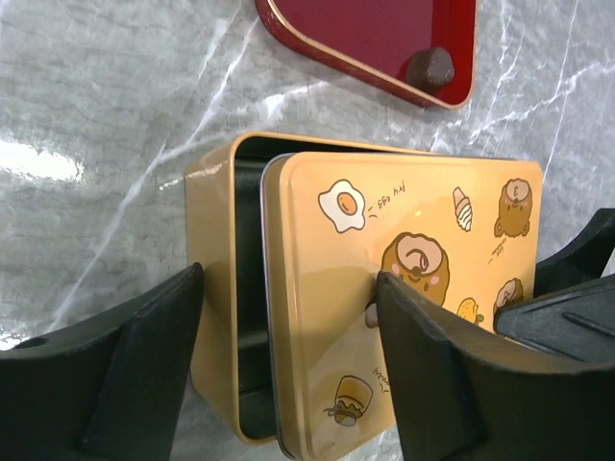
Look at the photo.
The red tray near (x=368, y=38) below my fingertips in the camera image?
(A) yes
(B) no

(B)

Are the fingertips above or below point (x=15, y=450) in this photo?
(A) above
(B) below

(A)

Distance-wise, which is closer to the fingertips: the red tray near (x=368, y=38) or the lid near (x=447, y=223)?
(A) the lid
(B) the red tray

(A)

